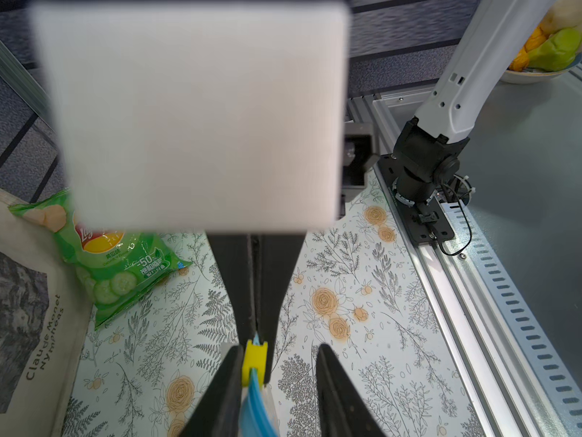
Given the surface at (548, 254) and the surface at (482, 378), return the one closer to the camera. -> the surface at (482, 378)
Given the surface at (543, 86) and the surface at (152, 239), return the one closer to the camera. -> the surface at (152, 239)
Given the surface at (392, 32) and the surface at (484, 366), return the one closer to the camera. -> the surface at (484, 366)
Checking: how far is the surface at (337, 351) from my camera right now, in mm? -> 351 mm
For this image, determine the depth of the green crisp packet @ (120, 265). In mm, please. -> 353 mm
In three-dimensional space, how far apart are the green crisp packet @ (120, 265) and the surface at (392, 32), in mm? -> 685 mm
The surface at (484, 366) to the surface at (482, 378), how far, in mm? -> 15 mm
